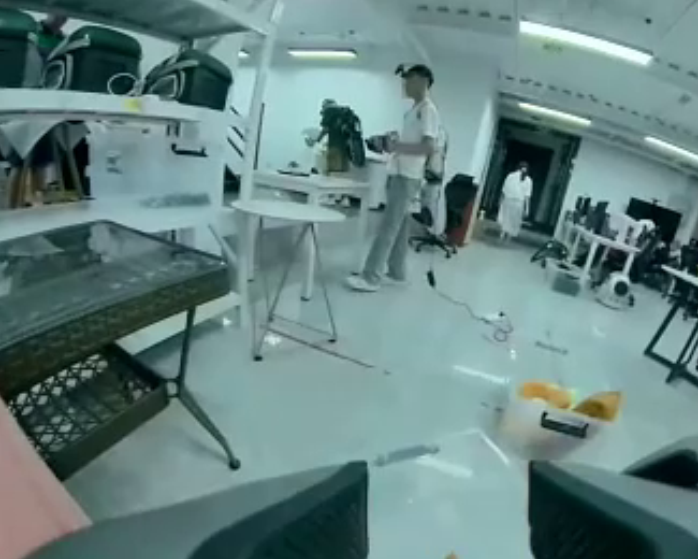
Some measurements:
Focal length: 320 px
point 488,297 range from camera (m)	2.75
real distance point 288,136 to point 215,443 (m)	5.21
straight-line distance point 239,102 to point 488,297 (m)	5.37
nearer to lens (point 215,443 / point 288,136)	point 215,443
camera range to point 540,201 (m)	4.71
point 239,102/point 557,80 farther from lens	point 239,102
